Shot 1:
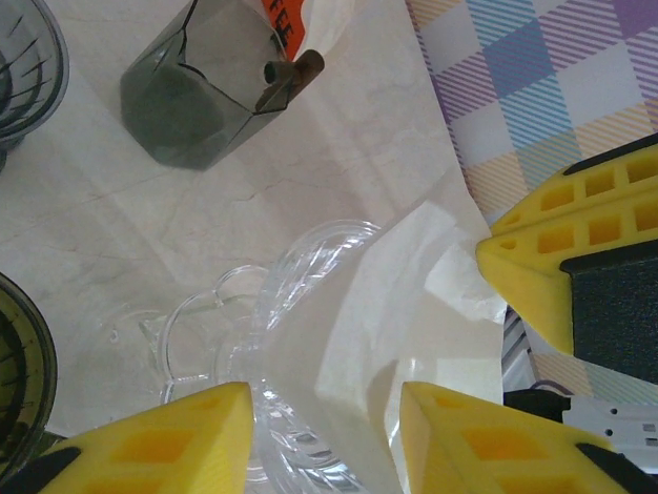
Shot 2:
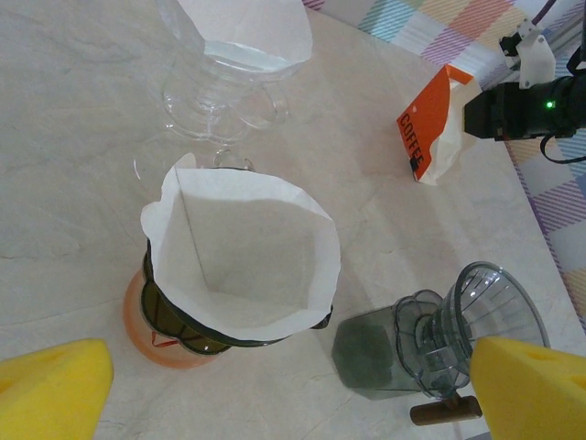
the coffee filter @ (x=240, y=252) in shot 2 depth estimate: 0.24 meters
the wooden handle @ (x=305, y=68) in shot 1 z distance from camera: 0.31 meters
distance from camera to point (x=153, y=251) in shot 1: 0.29 meters
